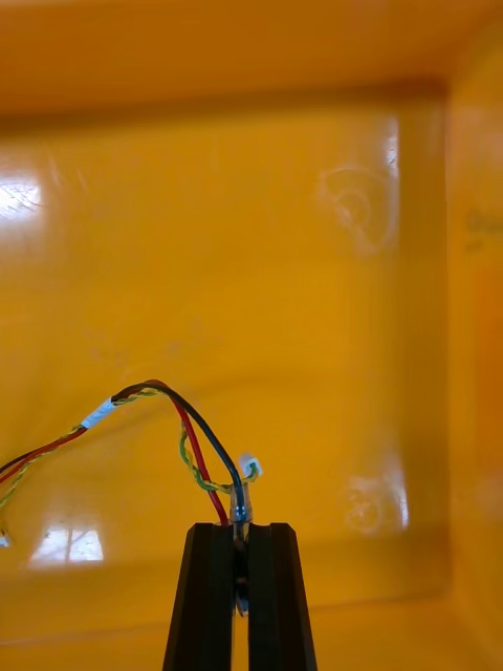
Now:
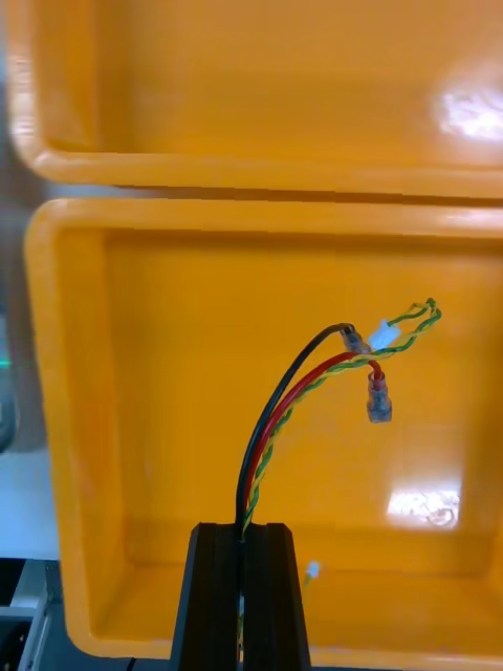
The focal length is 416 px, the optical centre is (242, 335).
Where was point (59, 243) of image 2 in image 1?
out of view
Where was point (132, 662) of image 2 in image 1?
out of view
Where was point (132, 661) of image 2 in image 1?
out of view
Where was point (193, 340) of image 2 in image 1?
out of view
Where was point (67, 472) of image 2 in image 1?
out of view
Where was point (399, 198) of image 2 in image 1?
out of view
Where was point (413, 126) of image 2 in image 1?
out of view
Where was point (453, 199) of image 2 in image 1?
out of view
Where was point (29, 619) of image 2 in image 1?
out of view
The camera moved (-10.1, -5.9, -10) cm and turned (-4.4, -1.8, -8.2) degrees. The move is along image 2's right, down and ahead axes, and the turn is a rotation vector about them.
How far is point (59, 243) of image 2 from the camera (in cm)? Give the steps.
In image 1: out of view, so can't triangulate
Depth by eye ≈ 21.2 cm
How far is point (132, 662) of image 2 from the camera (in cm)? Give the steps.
In image 1: out of view, so can't triangulate
Depth by eye ≈ 30.3 cm
